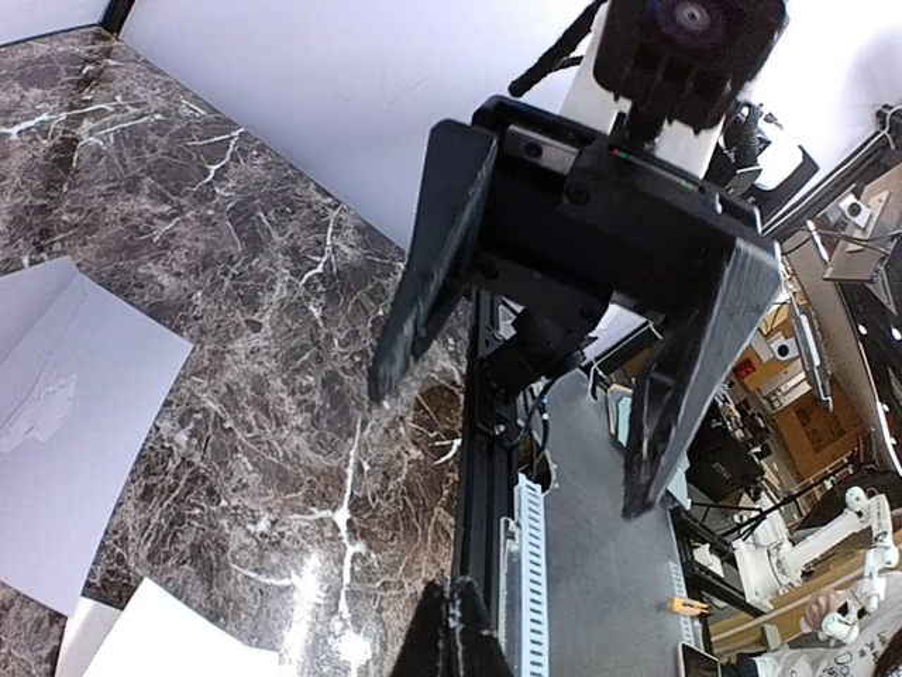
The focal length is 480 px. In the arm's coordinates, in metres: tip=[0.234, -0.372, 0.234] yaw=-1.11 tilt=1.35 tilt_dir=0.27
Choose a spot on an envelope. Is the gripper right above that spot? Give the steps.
Envelope: at (89, 367)
Spot straight below the gripper: (189, 668)
Error right in the picture ≈ -0.128 m
Error up in the picture ≈ 0.155 m
Picture right, in the arm's axes = (cos(yaw), sin(yaw)) = (cos(-1.11), sin(-1.11)) = (0.445, -0.896)
Picture up, in the arm's axes = (-sin(yaw), cos(yaw)) = (0.896, 0.445)
Move = error right × picture right + error up × picture up = -0.128 × (0.445, -0.896) + 0.155 × (0.896, 0.445) = (0.082, 0.184) m
Goal = tip + move = (0.234, -0.372) + (0.082, 0.184) = (0.316, -0.188) m
Length of the move = √(0.082² + 0.184²) = 0.201 m
Lined up (within 0.02 m)? 0.201 ≥ 0.02, so no
